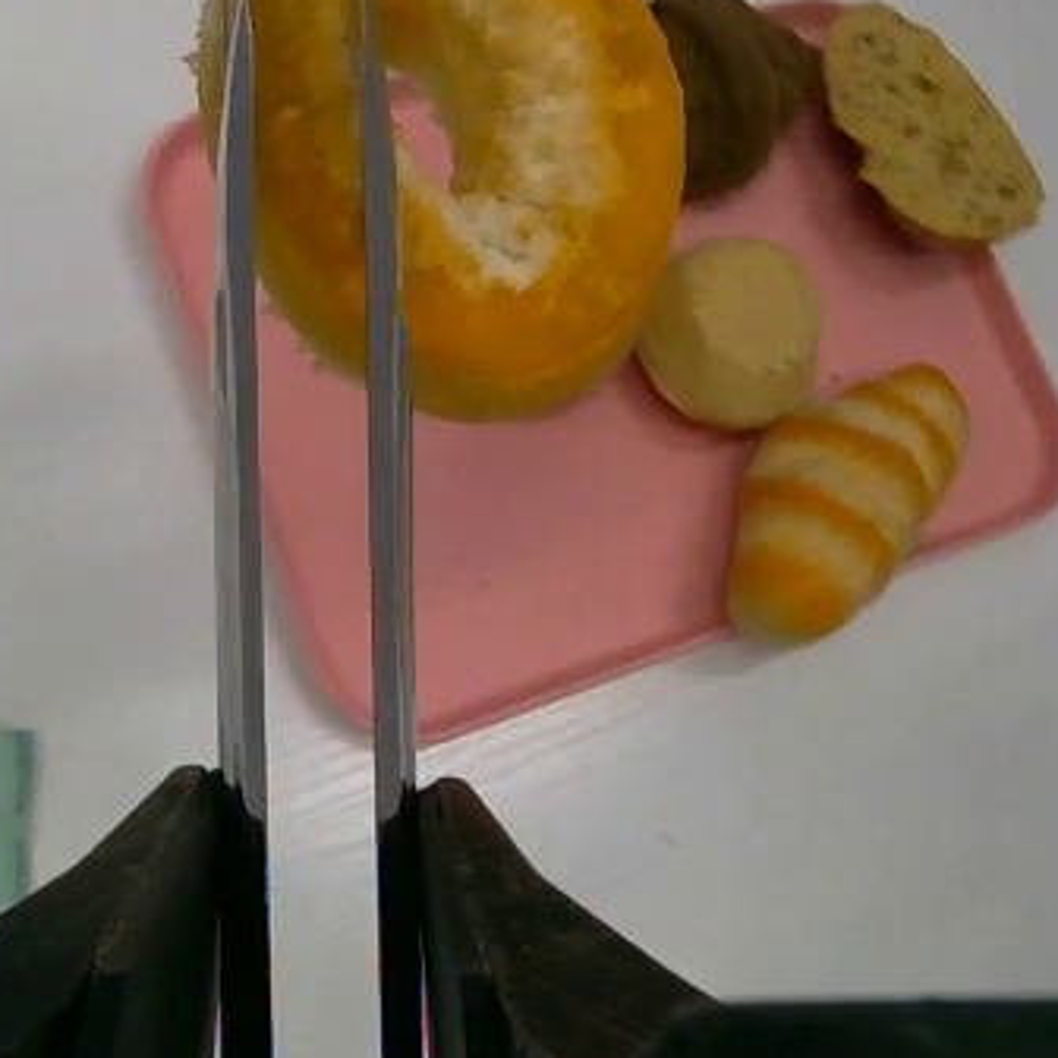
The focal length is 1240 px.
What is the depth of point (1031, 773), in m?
0.433
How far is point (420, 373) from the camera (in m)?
0.174
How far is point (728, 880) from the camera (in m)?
0.398
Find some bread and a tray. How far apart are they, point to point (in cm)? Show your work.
Bread: at (845, 483), depth: about 38.5 cm
Tray: at (571, 530), depth: about 40.7 cm
Gap in the image plane: about 8.4 cm
Depth gap = 40.7 - 38.5 = 2.2 cm
Total distance = sqrt(gap in the image plane^2 + depth gap^2) = sqrt(8.4^2 + 2.2^2) = 8.7 cm
